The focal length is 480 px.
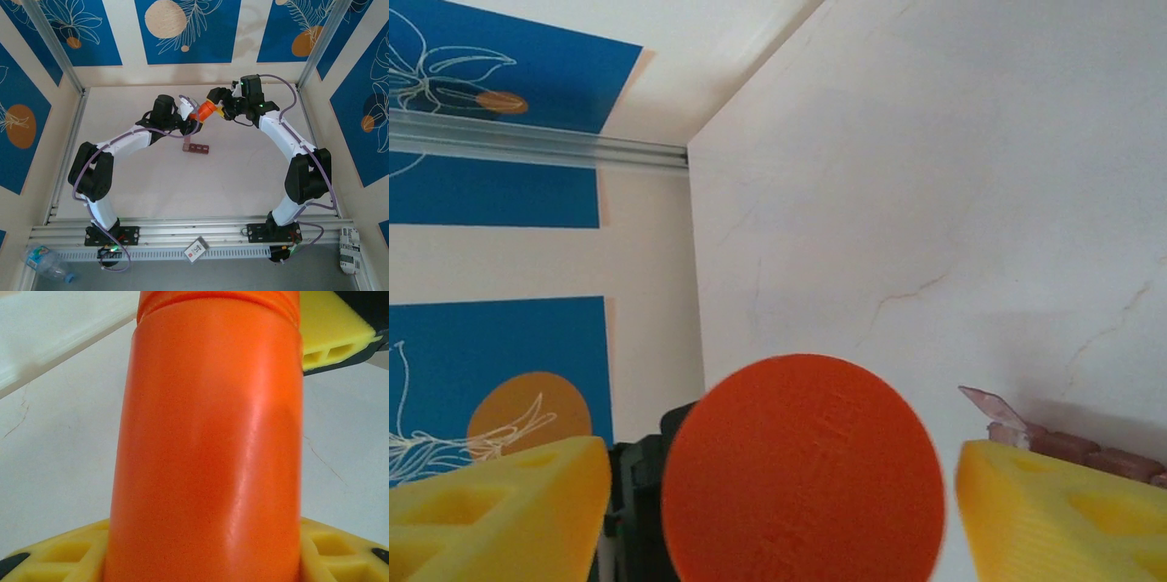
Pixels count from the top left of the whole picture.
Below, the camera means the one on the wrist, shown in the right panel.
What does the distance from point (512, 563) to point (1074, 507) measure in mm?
79

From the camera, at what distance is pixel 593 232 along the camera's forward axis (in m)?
0.752

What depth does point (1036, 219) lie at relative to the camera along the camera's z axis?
0.285 metres

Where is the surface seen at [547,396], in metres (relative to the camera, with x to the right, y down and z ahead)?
(-0.331, 0.153, 0.689)

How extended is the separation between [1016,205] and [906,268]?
0.101 meters

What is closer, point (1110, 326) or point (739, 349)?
point (1110, 326)

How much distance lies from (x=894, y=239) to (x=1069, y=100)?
15.3cm

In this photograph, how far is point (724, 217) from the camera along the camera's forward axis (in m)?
0.657

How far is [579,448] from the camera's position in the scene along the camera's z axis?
3.29 inches

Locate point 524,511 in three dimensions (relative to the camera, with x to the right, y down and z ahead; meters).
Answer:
(-0.034, 0.030, 0.065)

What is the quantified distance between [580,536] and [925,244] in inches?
12.70

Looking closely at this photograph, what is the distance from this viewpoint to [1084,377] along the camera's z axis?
26.4cm

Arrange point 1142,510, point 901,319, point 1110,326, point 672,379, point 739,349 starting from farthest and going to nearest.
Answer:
1. point 672,379
2. point 739,349
3. point 901,319
4. point 1110,326
5. point 1142,510

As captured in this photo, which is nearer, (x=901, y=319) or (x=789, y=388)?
(x=789, y=388)

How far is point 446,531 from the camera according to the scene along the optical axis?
60 mm

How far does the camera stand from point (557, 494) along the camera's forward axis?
7.4 centimetres

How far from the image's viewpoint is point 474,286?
66.0 centimetres
